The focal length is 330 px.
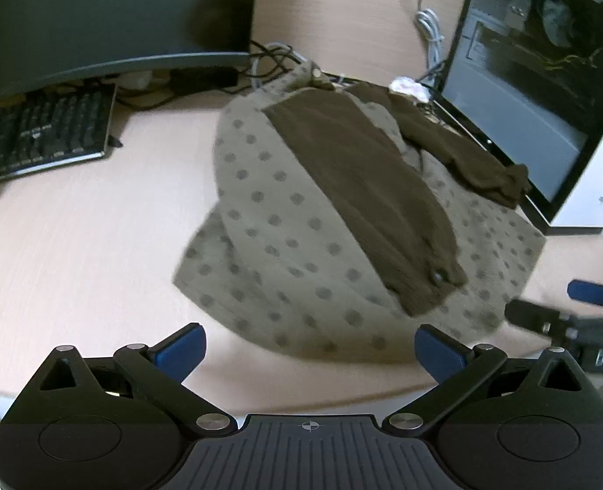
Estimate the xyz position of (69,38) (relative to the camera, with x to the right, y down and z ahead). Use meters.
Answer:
(-0.277, -0.243, 0.252)

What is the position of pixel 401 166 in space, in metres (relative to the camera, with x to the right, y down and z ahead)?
(0.089, -0.070, 0.278)

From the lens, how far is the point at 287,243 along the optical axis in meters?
0.24

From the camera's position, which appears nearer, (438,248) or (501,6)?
(438,248)

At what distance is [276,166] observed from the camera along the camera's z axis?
25.0cm

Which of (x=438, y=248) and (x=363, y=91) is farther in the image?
(x=363, y=91)

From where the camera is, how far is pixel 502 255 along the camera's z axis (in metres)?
0.29

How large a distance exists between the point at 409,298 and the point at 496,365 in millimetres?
148

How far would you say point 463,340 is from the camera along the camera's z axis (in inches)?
8.69

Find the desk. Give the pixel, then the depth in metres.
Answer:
[68,238], 0.247 metres

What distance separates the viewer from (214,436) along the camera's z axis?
56mm

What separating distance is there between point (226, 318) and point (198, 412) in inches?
5.99

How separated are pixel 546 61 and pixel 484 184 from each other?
211 millimetres

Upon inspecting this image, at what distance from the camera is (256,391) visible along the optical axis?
0.19 meters

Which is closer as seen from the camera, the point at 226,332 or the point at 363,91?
the point at 226,332

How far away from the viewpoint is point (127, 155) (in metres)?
0.34

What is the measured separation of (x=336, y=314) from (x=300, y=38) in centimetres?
51.3

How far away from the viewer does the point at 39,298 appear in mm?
204
